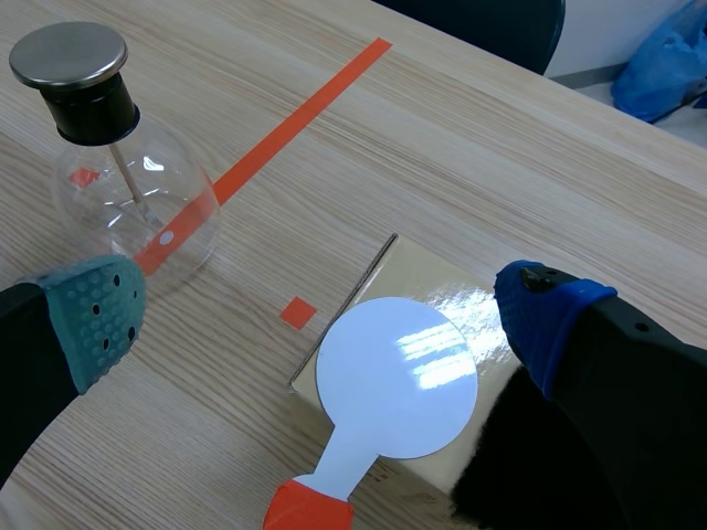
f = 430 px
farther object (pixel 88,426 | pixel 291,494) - pixel 88,426
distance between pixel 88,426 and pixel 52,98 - 0.186 meters
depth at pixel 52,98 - 0.198 meters
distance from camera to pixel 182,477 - 0.248 meters
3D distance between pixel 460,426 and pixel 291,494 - 0.071 meters
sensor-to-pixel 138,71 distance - 0.423 meters
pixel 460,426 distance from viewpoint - 0.175 meters
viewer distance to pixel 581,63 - 1.509 meters
